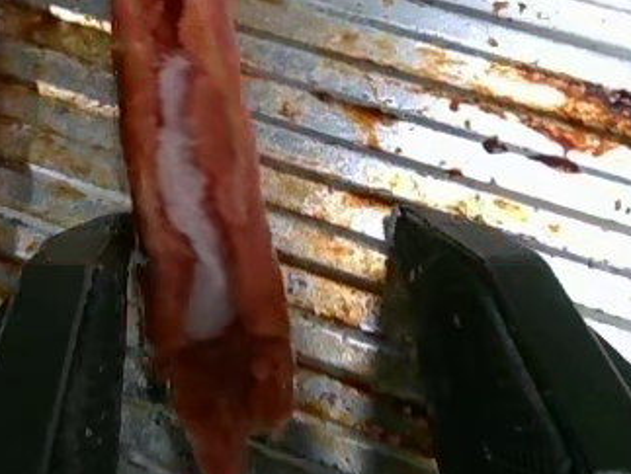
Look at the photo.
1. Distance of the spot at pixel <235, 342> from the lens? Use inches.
Roughly 3.8 inches
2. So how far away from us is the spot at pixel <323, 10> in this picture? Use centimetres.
Roughly 11.8 centimetres
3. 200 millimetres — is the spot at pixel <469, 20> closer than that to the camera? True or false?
True
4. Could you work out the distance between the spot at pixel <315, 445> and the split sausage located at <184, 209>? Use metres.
Roughly 0.036 metres
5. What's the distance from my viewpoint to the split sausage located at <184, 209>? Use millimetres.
Roughly 98 millimetres
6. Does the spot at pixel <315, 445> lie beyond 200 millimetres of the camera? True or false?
False
